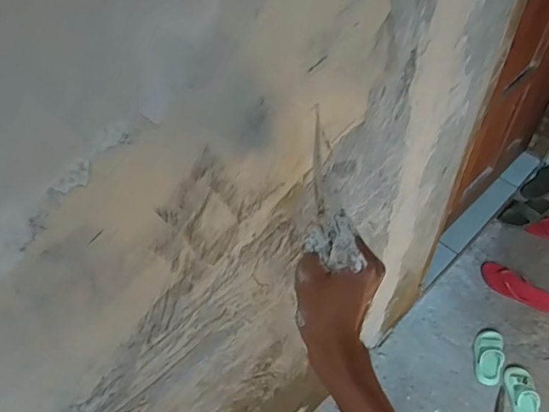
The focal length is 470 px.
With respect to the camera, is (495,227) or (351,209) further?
(495,227)

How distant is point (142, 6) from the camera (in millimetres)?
281

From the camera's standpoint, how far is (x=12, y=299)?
13.76 inches

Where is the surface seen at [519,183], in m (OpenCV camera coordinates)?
(0.963, -0.087, 1.828)

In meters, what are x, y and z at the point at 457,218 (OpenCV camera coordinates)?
(0.655, 0.046, 1.672)

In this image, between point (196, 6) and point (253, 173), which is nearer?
point (196, 6)

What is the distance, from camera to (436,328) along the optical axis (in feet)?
5.074

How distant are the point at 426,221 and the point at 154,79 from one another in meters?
0.862

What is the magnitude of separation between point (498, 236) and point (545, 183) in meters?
0.337

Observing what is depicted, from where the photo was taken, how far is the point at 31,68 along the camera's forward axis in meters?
0.262

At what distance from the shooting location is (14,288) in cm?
34.5

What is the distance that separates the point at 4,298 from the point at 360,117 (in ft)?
1.314

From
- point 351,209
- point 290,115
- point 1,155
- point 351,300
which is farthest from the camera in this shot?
point 351,209

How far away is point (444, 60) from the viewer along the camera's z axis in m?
0.628

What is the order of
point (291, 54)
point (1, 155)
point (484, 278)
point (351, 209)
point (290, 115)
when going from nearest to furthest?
point (1, 155)
point (291, 54)
point (290, 115)
point (351, 209)
point (484, 278)

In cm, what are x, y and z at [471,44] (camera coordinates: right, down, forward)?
(28.2, -23.1, 66.8)

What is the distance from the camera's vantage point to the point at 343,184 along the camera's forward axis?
633 millimetres

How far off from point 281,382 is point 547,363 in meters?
1.013

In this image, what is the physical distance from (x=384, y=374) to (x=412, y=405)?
0.391ft

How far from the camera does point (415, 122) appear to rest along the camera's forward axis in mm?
679

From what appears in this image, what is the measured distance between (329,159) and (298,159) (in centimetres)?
6.6

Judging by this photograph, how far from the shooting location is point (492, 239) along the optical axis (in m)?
1.702

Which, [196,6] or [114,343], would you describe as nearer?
[196,6]
